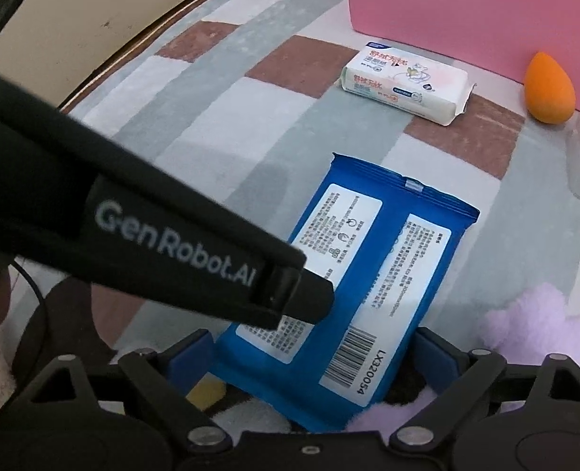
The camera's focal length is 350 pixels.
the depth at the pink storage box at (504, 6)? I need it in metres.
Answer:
0.168 metres
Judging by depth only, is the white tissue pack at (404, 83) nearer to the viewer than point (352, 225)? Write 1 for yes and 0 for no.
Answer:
0
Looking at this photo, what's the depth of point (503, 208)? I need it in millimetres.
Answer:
173 millimetres
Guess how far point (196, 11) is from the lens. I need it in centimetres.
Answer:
33.9 centimetres
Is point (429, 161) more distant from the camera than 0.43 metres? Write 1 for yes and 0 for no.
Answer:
0
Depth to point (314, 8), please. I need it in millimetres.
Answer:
296 millimetres
